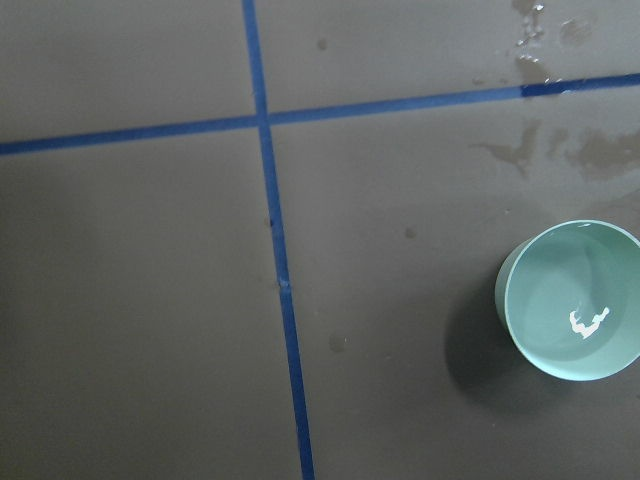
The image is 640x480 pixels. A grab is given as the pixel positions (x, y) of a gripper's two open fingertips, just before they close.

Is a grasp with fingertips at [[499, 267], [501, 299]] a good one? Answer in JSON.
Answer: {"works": false, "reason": "too_narrow"}

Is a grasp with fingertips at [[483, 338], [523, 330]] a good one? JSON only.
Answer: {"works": true}

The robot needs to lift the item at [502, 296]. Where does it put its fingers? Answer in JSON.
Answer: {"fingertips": [[481, 296], [513, 297]]}

